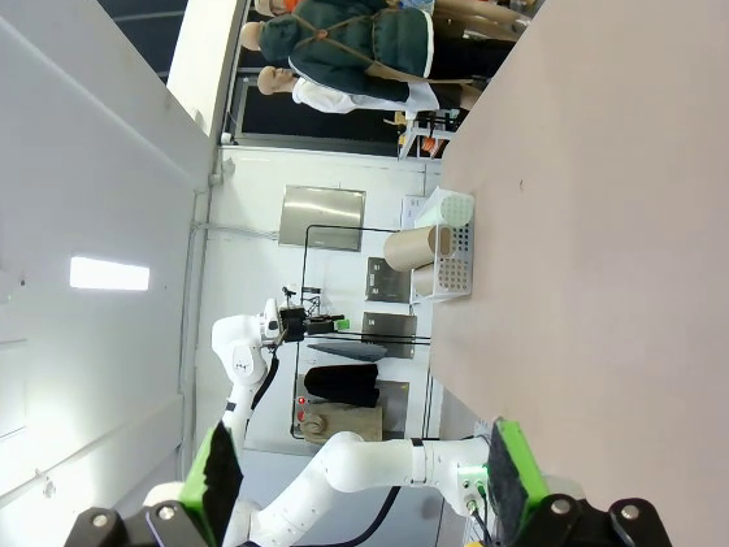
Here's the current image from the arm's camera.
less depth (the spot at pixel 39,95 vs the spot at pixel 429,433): spot at pixel 39,95
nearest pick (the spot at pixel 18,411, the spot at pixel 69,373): spot at pixel 18,411
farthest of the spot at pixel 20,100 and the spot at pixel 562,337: spot at pixel 20,100
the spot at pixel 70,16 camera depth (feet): 5.6
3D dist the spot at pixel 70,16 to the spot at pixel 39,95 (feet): 1.5
